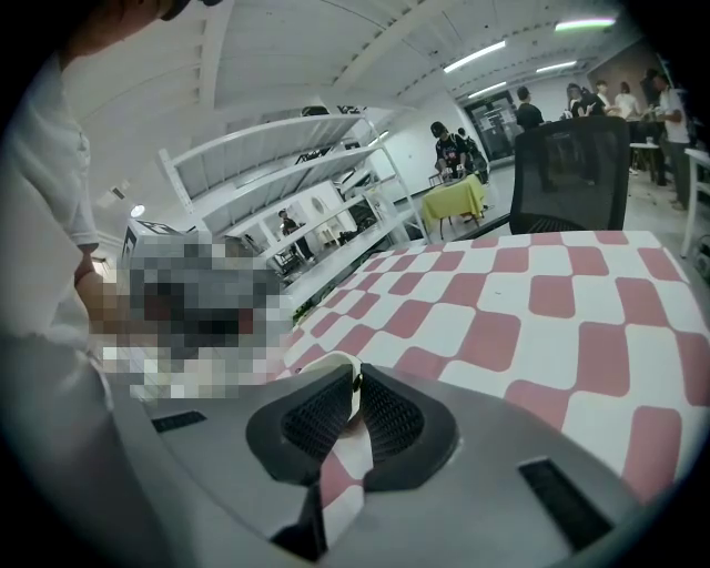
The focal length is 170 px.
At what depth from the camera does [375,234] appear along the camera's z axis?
160.5 cm

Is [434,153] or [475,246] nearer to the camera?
[475,246]

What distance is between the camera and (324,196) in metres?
4.234

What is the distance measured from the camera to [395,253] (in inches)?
22.05

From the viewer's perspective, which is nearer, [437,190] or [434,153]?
[437,190]

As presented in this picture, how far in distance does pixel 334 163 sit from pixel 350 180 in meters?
0.225

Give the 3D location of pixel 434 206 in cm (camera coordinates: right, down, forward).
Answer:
(100.8, -99.7, 193.8)

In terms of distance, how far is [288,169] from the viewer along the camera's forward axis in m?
1.023

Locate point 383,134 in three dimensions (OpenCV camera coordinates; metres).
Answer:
(0.832, -4.571, 4.097)

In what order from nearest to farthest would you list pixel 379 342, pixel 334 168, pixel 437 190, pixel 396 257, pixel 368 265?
pixel 379 342
pixel 396 257
pixel 368 265
pixel 334 168
pixel 437 190

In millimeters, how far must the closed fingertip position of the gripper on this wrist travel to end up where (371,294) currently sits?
317

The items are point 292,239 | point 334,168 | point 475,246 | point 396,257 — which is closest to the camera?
point 475,246

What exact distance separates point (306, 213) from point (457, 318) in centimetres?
555.9

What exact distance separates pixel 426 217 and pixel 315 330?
7.240ft

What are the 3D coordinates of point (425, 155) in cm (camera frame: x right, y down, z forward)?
(203.1, -376.2, 400.6)

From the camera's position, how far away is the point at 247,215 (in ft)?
4.417

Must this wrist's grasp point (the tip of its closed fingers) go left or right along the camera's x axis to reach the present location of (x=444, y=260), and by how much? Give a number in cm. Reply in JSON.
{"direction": "right", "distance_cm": 21.4}

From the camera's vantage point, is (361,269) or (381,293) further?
(361,269)

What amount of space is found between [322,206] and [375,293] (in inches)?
187.82

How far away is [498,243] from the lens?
29.6 cm

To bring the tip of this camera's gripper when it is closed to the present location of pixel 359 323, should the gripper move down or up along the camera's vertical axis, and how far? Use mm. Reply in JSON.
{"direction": "down", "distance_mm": 29}

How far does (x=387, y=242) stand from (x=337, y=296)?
2213mm

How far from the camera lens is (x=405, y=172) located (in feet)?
15.364

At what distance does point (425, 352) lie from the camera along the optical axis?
8.36 inches

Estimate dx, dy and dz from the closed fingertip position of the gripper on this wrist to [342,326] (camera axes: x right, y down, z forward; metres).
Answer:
(-0.024, 0.043, 0.263)

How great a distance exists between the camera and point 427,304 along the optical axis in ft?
0.928

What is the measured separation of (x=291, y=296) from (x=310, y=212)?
4521 millimetres
